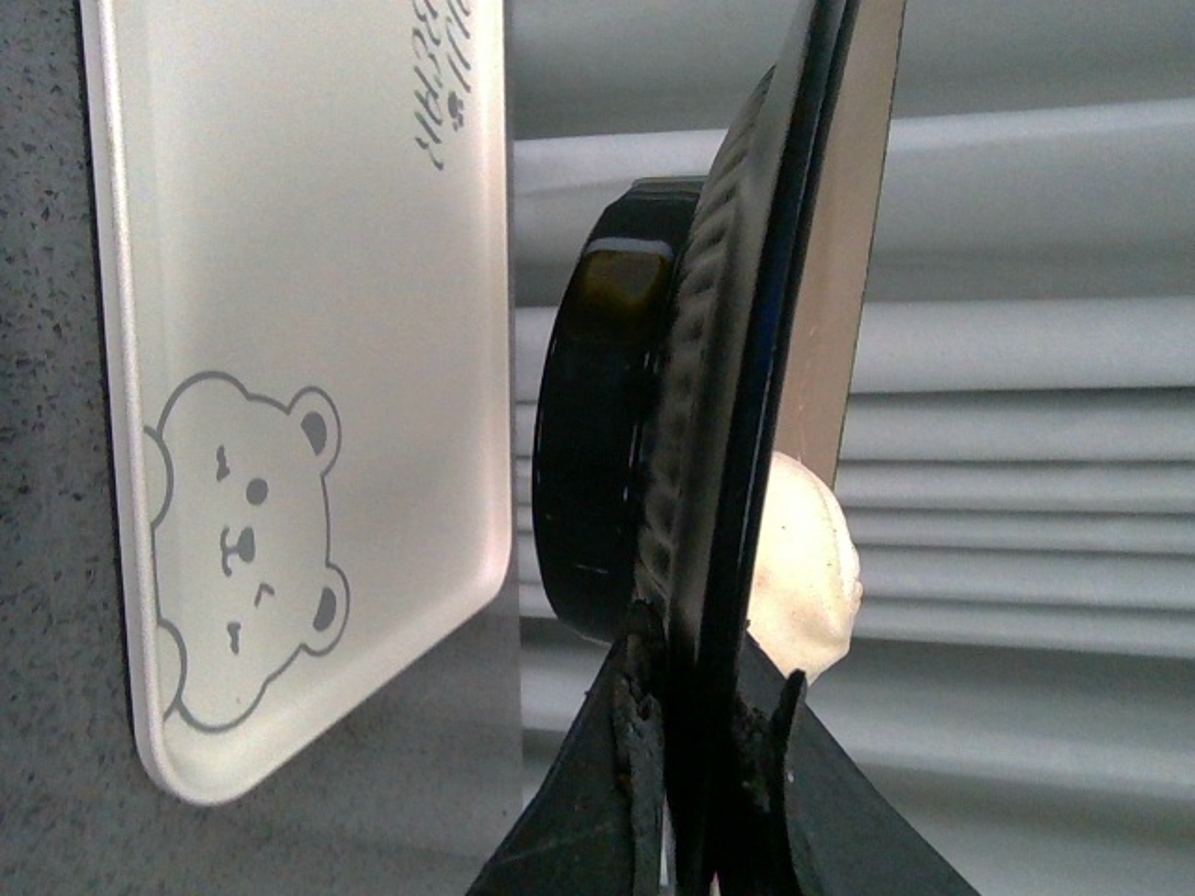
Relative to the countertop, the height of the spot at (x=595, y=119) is 5.9 cm.
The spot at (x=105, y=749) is 0.0 cm above the countertop.
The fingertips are 15.5 cm off the countertop.
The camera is 16.8 cm above the countertop.
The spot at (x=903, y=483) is 25.2 cm above the countertop.
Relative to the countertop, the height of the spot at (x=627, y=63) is 8.3 cm.
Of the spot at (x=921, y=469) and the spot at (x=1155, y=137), the spot at (x=921, y=469) is lower.
